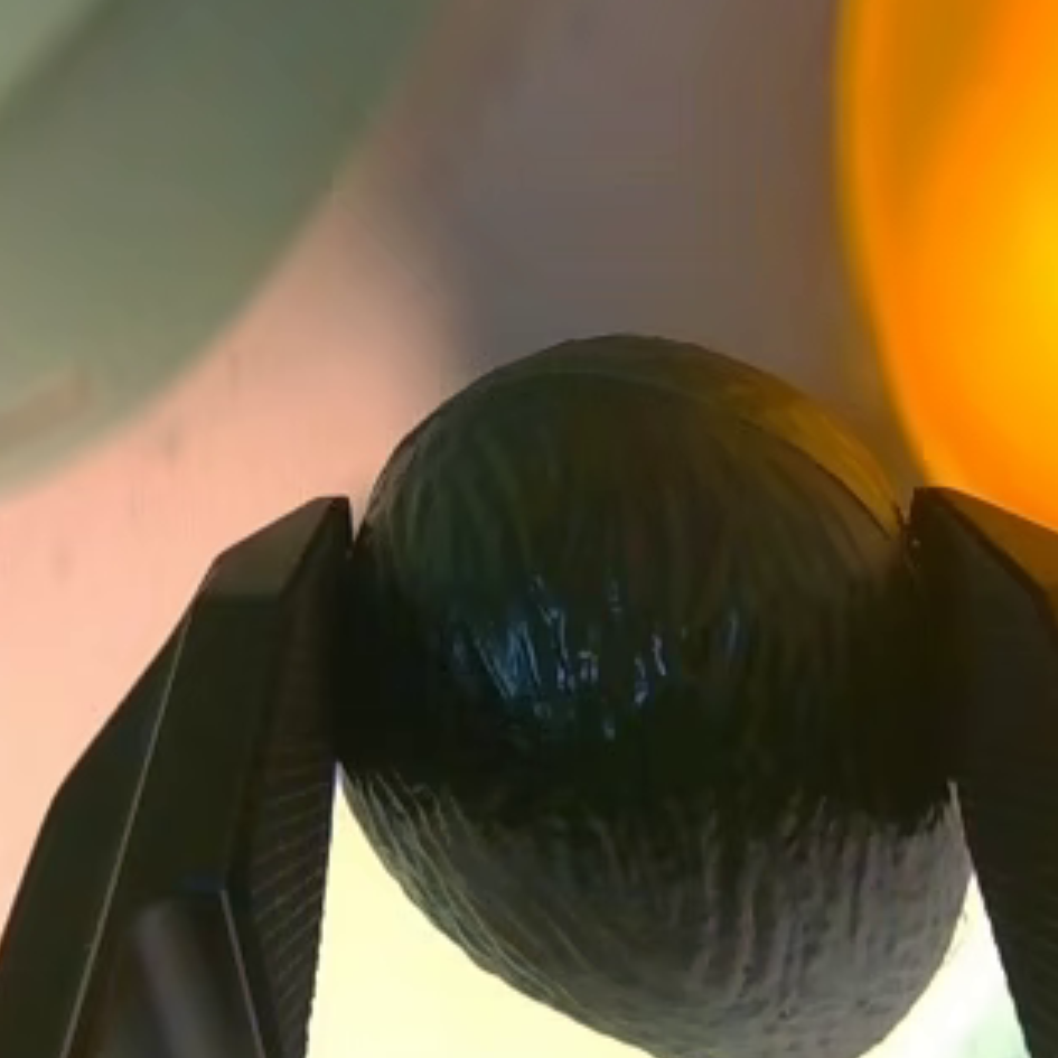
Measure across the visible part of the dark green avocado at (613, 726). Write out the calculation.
Actual size ≈ 4.9 cm
Edge pixels: (348, 774), (920, 671)
Size in pixels = √((920 − 348)² + (774 − 671)²) = 581 px
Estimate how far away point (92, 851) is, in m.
0.080
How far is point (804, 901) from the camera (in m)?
0.105
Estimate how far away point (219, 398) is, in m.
0.153
